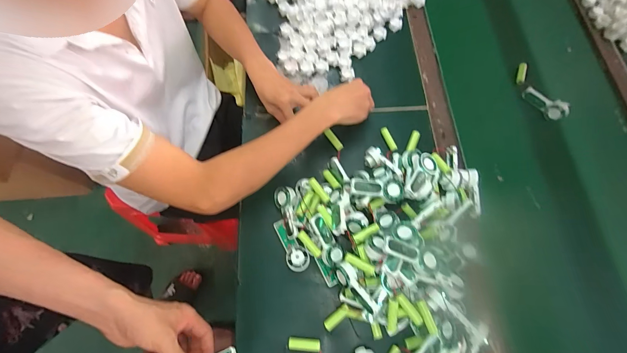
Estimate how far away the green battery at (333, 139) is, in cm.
60.8
